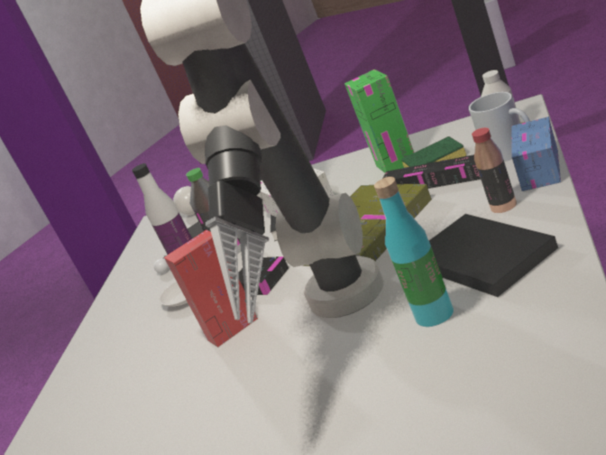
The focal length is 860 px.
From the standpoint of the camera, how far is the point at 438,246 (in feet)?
4.608

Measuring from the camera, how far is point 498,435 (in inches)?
40.23

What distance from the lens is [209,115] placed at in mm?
1168

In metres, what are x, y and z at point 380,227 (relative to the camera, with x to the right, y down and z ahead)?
(0.136, 0.001, 1.517)

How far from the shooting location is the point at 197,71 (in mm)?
1137

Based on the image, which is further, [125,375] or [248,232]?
[125,375]

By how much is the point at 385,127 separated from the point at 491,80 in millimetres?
228

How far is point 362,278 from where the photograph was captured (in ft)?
4.552

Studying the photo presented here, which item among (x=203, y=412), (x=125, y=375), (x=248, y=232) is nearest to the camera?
(x=248, y=232)

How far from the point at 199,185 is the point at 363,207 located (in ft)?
1.061

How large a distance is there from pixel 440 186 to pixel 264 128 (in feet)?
1.858

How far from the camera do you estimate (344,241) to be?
4.324 ft

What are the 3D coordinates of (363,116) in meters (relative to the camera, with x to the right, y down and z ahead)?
(0.123, -0.224, 1.732)

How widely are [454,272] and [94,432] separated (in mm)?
619

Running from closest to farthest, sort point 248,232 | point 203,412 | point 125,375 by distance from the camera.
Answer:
point 248,232 < point 203,412 < point 125,375

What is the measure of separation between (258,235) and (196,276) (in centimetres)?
28.4

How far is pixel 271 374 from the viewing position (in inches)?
51.72

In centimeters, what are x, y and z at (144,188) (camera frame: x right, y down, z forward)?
(-30.8, -7.6, 168.0)

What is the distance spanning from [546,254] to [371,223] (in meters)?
0.351

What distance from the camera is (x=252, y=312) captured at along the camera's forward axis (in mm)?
1088

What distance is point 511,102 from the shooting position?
1601 millimetres

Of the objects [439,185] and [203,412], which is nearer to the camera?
[203,412]
